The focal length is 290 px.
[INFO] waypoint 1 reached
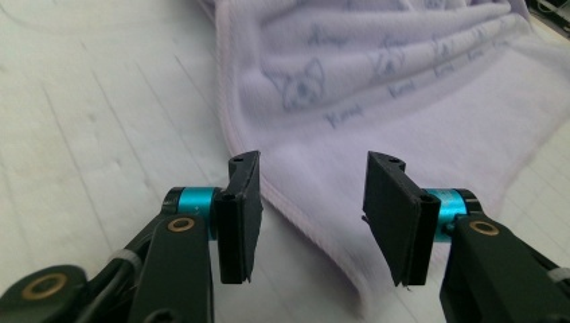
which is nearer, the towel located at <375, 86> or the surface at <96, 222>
The surface at <96, 222>.
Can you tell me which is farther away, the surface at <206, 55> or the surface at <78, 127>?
The surface at <206, 55>.
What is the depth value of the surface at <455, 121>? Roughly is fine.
~19 cm.
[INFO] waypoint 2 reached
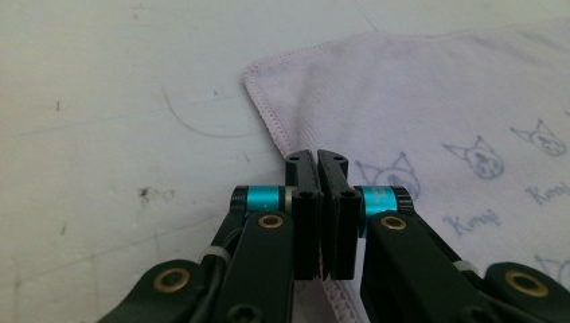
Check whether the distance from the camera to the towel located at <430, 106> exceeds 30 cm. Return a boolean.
False
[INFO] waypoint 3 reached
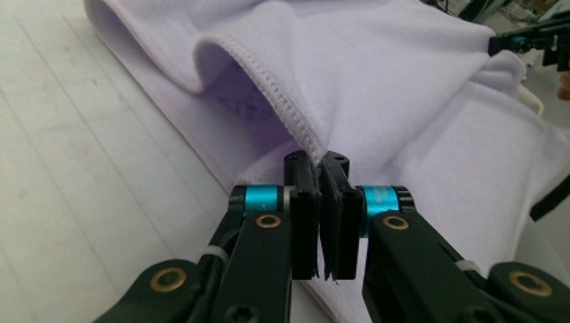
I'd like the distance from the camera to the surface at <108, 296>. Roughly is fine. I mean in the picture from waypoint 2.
~9 cm.
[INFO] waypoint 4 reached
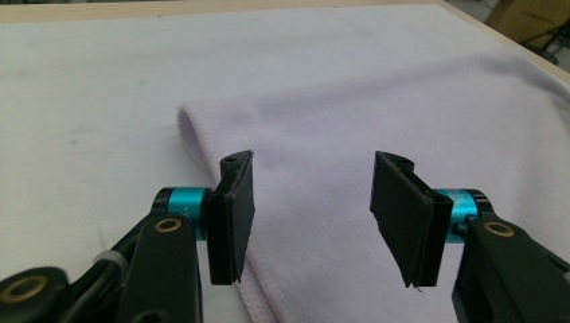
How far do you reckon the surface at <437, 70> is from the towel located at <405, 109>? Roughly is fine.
~9 cm.
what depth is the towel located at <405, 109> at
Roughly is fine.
~24 cm.
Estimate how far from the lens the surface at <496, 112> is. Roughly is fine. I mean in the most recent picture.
~27 cm.
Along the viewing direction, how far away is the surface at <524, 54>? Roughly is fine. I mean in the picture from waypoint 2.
~22 cm.
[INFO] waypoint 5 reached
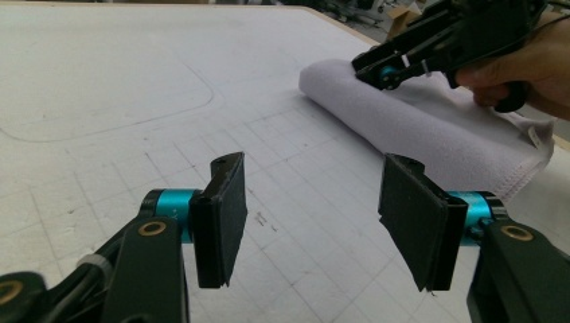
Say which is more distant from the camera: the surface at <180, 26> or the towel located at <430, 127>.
The surface at <180, 26>.
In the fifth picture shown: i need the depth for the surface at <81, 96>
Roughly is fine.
~21 cm.
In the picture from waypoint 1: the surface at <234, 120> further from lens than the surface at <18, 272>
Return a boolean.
True
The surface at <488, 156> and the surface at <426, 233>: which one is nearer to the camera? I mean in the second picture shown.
The surface at <426, 233>.
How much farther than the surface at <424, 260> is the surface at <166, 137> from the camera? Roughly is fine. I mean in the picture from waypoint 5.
~12 cm.
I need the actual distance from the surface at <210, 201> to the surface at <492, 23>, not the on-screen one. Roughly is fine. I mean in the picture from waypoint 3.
~382 cm.
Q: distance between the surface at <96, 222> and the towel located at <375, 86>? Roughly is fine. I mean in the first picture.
~16 cm.
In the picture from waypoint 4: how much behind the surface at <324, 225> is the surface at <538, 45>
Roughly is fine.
~198 cm.
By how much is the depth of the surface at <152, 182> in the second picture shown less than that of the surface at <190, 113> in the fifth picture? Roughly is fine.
11 cm.
